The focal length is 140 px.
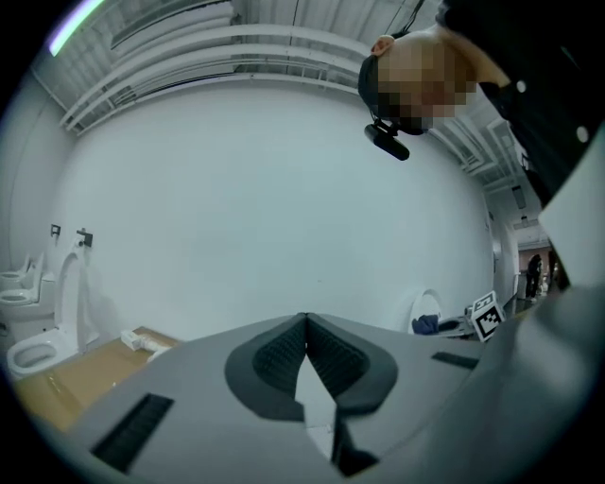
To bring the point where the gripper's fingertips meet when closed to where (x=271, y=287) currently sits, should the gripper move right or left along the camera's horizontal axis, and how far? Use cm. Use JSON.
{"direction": "left", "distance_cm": 13.9}

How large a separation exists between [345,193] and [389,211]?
0.985ft

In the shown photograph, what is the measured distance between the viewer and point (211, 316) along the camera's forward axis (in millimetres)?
537

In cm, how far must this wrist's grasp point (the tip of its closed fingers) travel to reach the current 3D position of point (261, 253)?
53.7

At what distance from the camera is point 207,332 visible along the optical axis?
521 mm

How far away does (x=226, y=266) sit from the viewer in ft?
1.908

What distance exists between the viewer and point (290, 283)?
0.616m

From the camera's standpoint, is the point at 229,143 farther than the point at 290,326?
Yes

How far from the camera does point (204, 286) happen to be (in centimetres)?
55.2

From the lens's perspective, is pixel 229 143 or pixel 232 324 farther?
pixel 229 143

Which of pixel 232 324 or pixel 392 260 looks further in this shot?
pixel 392 260

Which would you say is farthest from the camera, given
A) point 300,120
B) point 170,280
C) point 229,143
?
point 300,120

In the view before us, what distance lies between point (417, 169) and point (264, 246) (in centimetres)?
126.4

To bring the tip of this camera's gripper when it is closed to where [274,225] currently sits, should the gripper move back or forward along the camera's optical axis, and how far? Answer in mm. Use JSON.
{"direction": "forward", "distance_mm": 531}

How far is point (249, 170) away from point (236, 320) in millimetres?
723

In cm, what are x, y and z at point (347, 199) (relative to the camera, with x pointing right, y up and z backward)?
(24.1, 22.8, -72.0)

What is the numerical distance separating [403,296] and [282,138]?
1.156 metres

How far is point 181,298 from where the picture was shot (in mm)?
523

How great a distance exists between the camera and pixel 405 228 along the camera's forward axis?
0.762 metres

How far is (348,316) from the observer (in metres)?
0.635

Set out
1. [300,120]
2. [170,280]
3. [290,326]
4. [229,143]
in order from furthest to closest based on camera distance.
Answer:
[300,120], [229,143], [170,280], [290,326]

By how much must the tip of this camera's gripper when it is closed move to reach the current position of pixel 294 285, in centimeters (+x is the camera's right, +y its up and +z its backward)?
(-4.0, -13.3, -50.7)

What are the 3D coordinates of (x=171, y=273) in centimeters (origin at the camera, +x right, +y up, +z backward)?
(-61.6, -14.6, -53.1)

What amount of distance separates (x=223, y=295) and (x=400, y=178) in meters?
1.253

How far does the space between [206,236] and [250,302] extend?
1.173 ft

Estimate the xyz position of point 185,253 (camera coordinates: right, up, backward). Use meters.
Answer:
(-0.538, -0.051, -0.556)

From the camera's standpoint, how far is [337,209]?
2.306 feet
